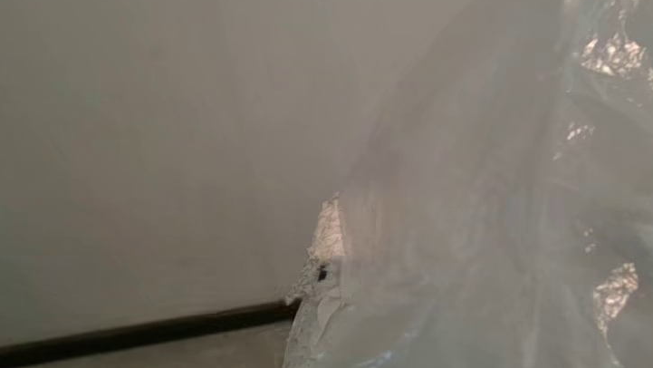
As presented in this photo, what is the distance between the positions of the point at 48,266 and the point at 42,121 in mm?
227

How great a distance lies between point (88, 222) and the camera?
2.104 feet

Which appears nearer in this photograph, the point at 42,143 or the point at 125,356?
the point at 42,143

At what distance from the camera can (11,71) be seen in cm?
49.3

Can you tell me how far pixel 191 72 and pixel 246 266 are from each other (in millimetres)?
305

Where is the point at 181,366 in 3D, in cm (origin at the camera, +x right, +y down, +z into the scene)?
(-20.7, 26.1, 82.0)

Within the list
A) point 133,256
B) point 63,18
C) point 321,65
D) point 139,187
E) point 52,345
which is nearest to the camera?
point 63,18

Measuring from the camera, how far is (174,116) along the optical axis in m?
0.555

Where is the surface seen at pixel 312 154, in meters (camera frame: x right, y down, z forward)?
(-0.014, -0.030, 0.620)

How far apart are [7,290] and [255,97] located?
0.413 metres

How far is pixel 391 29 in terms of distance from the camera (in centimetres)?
52.5

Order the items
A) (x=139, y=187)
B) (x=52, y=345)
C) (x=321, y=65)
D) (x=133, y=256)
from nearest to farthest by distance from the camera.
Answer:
(x=321, y=65) → (x=139, y=187) → (x=133, y=256) → (x=52, y=345)

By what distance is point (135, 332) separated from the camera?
82.1cm

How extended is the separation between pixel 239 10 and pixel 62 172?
247 millimetres

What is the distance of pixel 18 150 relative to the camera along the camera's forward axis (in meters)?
0.554

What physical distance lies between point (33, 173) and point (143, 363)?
0.365m

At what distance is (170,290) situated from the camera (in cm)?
76.2

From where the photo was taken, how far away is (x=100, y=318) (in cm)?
78.8

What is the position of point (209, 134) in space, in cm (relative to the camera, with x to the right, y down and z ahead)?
(-11.4, -4.7, 57.9)

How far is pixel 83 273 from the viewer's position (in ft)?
2.314

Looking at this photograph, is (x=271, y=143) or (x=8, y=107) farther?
(x=271, y=143)

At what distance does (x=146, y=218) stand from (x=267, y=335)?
288 millimetres
